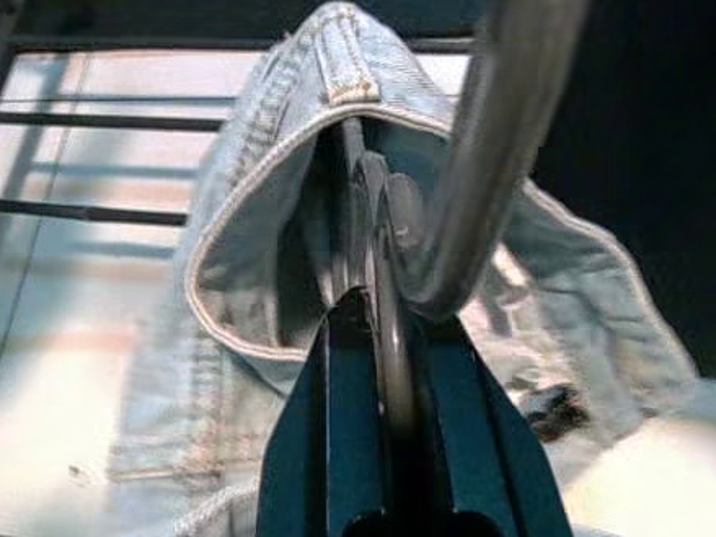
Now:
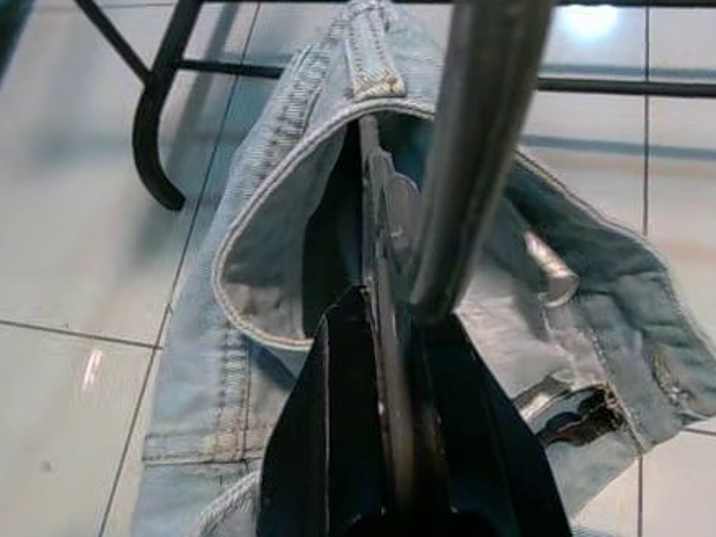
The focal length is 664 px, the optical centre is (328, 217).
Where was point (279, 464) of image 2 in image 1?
on the gripper
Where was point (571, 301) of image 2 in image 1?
moved
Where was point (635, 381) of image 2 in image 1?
moved
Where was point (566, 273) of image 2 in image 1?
moved
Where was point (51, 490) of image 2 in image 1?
out of view
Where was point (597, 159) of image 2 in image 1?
hidden
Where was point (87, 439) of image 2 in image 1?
out of view
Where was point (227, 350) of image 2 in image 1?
moved
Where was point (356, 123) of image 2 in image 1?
moved
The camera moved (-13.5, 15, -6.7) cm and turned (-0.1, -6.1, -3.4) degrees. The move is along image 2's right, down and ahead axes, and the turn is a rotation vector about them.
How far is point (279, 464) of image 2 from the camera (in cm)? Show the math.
Same point in image 1: it moves with the camera, so can't triangulate
Estimated depth ≈ 7.2 cm
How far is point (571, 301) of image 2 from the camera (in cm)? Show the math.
Same point in image 1: it moved, so can't triangulate
Estimated depth ≈ 13.2 cm
